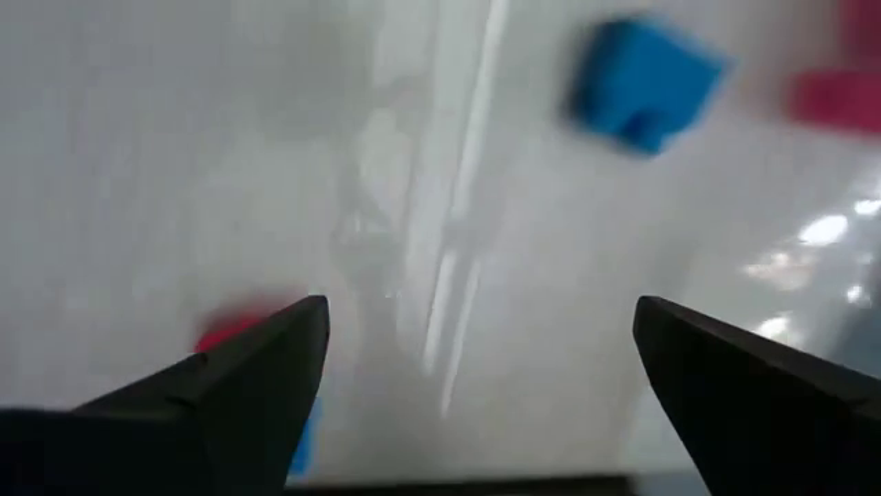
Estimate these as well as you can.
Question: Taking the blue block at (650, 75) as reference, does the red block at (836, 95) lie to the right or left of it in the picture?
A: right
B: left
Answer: A

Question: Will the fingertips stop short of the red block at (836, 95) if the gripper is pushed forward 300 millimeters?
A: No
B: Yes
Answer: A

